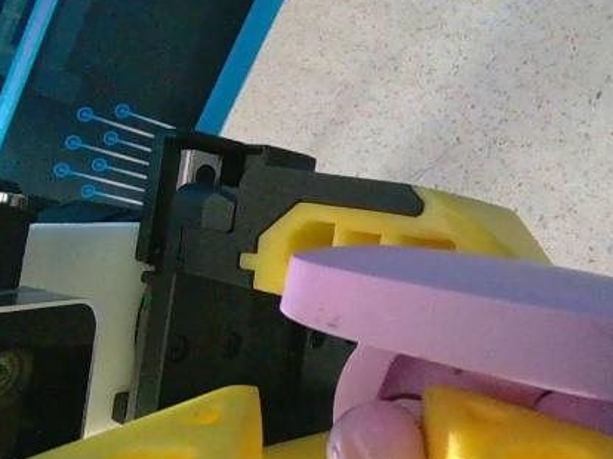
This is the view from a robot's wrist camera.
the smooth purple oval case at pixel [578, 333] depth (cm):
6
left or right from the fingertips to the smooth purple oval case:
right
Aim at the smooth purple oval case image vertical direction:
up
